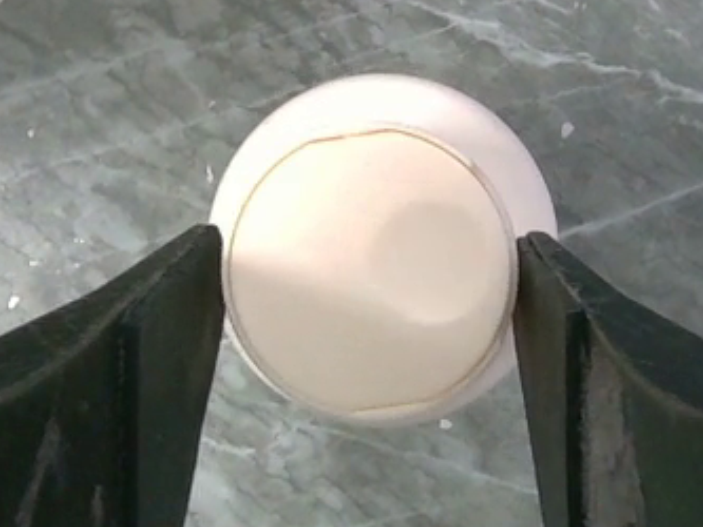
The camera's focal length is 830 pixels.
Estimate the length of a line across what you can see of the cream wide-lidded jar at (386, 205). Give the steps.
Real size: about 6.2 cm
Endpoints: (324, 414), (424, 81)
Apparent size = sqrt((424 - 324)^2 + (414 - 81)^2) = 348 px
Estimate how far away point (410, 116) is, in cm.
14.7
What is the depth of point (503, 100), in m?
0.285
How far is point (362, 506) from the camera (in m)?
0.281
